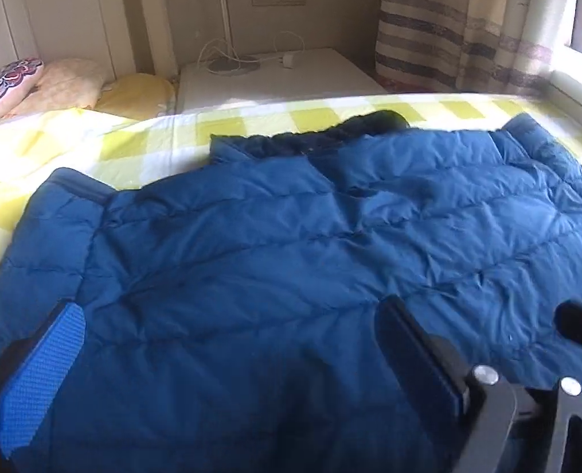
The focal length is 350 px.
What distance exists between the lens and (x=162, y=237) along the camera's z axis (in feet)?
0.62

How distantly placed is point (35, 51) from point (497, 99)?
45.76 inches

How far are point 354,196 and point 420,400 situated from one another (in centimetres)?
14.6

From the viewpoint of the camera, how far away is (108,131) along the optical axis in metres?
0.38

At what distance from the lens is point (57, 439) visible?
4.24 inches

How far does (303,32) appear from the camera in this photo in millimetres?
985

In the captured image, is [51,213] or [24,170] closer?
[51,213]

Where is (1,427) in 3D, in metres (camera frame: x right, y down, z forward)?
(-0.058, 0.044, 0.048)

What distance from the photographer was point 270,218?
0.650 feet

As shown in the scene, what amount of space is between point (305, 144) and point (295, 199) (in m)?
0.13

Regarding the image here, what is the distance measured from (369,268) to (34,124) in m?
0.41

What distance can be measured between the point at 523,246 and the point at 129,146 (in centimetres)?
38.0

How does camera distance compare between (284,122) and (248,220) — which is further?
(284,122)

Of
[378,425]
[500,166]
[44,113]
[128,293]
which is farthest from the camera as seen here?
[44,113]

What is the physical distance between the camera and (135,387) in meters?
0.13

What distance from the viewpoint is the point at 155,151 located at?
1.145 feet

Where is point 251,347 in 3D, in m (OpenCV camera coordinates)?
(-0.015, 0.047, 0.143)

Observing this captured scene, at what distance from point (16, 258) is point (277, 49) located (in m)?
1.03

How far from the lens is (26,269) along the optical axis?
0.16 metres

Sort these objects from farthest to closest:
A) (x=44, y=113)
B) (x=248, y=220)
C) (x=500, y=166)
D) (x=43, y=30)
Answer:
(x=43, y=30), (x=44, y=113), (x=500, y=166), (x=248, y=220)

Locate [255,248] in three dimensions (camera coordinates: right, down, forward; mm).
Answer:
(-18, 6, 183)

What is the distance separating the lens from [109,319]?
147 mm

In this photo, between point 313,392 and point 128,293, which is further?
point 128,293
